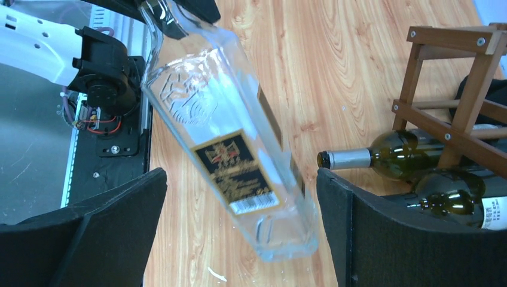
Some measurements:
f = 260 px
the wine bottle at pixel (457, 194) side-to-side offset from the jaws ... right: 21.5 cm
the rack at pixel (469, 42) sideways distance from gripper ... right: 23.1 cm
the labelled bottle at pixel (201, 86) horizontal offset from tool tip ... left: 2.5 cm
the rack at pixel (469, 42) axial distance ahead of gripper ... 16.9 cm
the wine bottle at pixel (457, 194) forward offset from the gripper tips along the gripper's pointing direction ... 4.5 cm
